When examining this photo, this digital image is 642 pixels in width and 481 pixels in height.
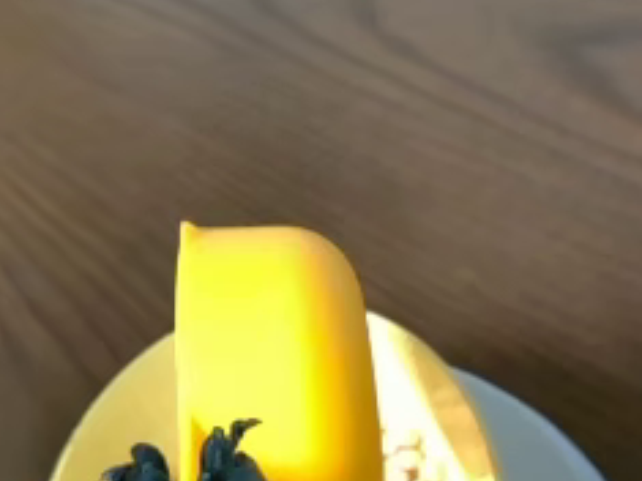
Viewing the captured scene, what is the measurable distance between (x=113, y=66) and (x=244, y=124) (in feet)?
0.358

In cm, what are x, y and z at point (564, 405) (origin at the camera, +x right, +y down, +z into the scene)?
(7.5, 5.2, 30.0)

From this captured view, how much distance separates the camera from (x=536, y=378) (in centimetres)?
30.8

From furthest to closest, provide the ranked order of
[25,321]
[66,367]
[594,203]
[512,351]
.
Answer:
[25,321], [66,367], [594,203], [512,351]

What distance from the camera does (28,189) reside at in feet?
1.461

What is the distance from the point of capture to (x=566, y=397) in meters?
0.301

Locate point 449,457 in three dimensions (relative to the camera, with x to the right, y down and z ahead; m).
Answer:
(0.029, 0.052, 0.221)

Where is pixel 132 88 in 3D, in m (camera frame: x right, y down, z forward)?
(-0.103, -0.082, 0.469)

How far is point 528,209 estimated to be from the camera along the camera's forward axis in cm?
34.8

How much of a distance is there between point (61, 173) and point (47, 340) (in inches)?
4.07

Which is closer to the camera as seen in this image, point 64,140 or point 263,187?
point 263,187

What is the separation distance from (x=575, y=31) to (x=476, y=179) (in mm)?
84

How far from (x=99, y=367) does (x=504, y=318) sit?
0.161 metres

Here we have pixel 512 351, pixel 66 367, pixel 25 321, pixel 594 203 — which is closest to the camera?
pixel 512 351

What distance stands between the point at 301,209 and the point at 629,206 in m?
0.124

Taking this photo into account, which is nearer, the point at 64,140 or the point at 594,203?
the point at 594,203

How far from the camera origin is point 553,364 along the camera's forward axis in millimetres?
309

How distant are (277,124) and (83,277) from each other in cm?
11.5

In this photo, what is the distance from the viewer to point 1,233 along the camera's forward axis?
0.431 meters

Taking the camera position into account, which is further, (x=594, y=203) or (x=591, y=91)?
(x=591, y=91)

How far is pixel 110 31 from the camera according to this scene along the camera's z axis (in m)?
0.509

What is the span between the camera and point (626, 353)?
0.999 feet

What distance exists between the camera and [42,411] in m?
0.357
